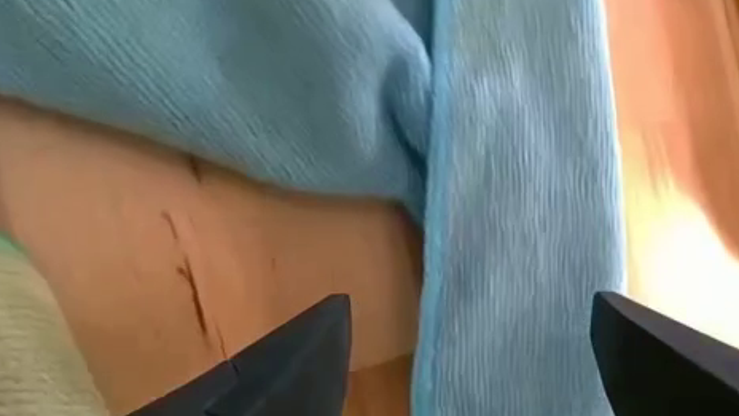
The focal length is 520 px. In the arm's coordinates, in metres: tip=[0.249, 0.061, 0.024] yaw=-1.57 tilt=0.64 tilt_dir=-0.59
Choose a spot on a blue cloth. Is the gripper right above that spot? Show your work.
Blue cloth: at (360, 66)
Going straight down, the gripper lands at: (447, 313)
Gap right in the image ≈ -0.024 m
Gap up in the image ≈ 0.055 m
Image right, in the arm's axes = (cos(yaw), sin(yaw)) = (cos(-1.57), sin(-1.57)) = (0.001, -1.000)
Image up, in the arm's axes = (-sin(yaw), cos(yaw)) = (1.000, 0.001)
Move = gap right * image right + gap up * image up = -0.024 * (0.001, -1.000) + 0.055 * (1.000, 0.001) = (0.055, 0.024) m
Target = tip + move = (0.249, 0.061) + (0.055, 0.024) = (0.304, 0.085) m
Distance to move = sqrt(0.055^2 + 0.024^2) = 0.060 m
Lined up (within 0.02 m)? 0.060 >= 0.02, so no
